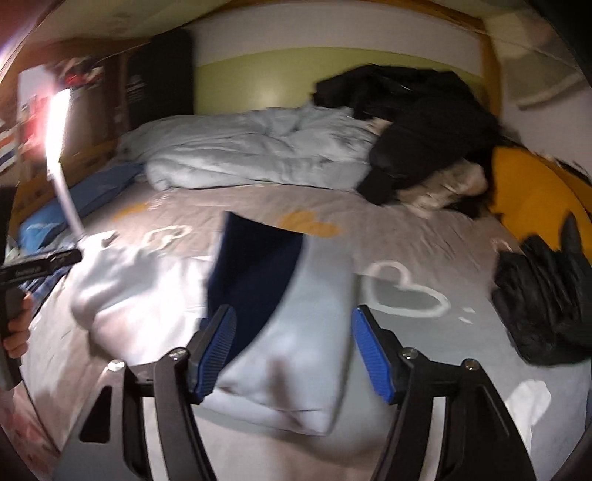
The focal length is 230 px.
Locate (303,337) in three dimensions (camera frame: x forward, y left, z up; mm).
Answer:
(191, -8, -77)

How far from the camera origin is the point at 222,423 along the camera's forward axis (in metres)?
0.151

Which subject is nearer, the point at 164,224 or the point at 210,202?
the point at 164,224

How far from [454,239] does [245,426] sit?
0.502m

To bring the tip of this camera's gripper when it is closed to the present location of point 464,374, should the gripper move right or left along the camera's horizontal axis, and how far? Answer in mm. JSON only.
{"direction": "right", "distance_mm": 61}

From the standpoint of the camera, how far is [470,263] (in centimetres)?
33.3

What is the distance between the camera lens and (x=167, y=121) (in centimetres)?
80.8

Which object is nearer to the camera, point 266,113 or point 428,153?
point 428,153

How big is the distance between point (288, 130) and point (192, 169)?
419 mm

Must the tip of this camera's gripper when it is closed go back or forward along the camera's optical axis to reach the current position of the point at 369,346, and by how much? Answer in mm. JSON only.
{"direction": "back", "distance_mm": 40}

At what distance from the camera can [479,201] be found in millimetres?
533

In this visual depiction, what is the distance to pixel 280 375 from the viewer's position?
0.169 metres

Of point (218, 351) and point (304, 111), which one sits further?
point (304, 111)

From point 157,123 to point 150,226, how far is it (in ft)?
2.197

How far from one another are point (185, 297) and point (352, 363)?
0.223 meters

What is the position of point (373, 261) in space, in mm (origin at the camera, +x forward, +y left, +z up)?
(364, -133, -19)

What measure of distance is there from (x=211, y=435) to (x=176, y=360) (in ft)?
0.485

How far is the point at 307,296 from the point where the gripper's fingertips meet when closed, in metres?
0.088

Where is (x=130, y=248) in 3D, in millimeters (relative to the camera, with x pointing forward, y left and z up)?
(296, 265, 2)

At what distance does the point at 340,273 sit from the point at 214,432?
21.0 centimetres

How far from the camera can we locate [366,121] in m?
0.685

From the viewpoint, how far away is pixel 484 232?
432mm

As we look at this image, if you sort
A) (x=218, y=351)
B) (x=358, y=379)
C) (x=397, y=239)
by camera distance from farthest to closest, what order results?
(x=397, y=239)
(x=358, y=379)
(x=218, y=351)

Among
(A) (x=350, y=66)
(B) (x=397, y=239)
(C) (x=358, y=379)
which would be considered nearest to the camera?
(C) (x=358, y=379)

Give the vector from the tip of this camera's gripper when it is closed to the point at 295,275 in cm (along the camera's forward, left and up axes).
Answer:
(9.6, 0.0, 1.1)

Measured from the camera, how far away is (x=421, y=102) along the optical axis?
1.566 feet

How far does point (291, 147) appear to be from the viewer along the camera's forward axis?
80.6 cm
